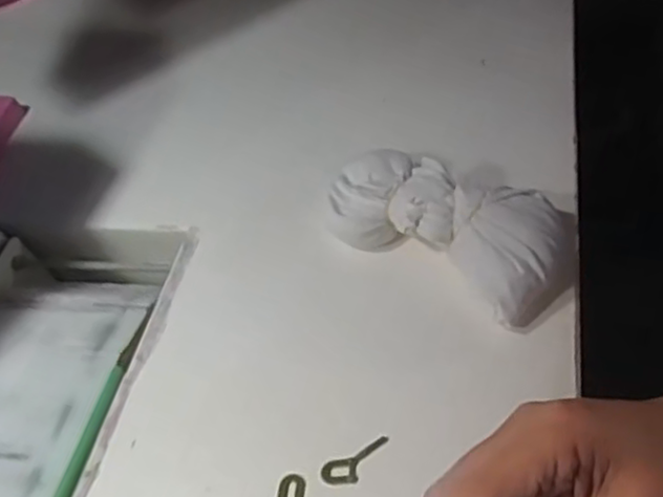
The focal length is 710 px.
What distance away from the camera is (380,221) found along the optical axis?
0.447 m

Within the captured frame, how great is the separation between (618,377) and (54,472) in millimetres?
1132

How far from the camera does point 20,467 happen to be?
413 mm

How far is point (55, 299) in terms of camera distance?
1.627 feet

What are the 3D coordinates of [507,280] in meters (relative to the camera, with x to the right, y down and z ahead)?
(0.100, 0.018, 0.388)

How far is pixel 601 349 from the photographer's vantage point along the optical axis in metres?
1.289

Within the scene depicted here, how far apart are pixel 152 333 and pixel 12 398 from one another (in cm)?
8.0

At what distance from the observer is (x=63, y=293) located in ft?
1.634

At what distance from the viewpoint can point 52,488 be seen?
403 mm

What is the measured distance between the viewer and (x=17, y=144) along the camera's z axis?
1.932 ft

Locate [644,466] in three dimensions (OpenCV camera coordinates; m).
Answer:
(0.111, 0.077, 0.238)

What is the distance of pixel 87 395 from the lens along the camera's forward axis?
43.5cm

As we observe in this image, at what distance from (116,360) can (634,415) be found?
0.303 meters

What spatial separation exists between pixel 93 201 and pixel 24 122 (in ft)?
0.398

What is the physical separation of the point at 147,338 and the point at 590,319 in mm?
1006

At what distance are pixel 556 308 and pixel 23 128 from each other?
442mm

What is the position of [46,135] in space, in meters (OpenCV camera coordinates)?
(-0.215, -0.089, 0.599)

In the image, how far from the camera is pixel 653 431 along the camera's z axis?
0.815ft
